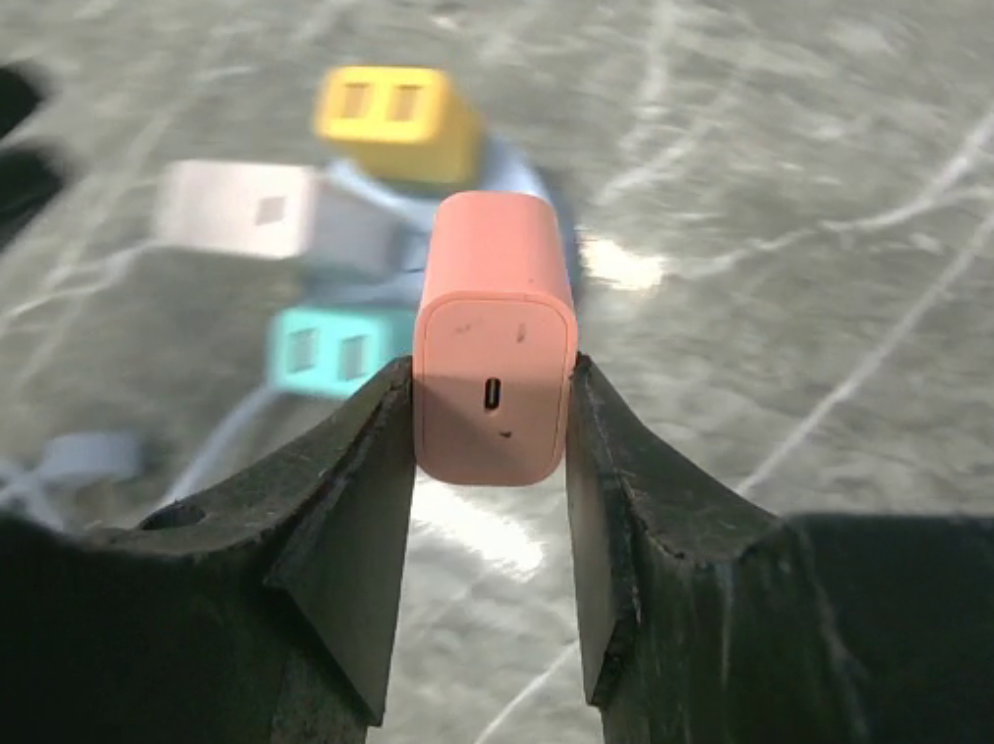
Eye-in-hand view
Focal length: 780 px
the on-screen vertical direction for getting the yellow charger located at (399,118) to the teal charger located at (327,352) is down
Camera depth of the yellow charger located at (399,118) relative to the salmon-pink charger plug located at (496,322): farther.
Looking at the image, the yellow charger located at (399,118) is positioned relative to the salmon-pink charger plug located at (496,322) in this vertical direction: up.
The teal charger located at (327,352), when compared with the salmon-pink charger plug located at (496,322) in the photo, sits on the left.
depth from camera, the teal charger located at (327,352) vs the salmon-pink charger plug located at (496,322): farther
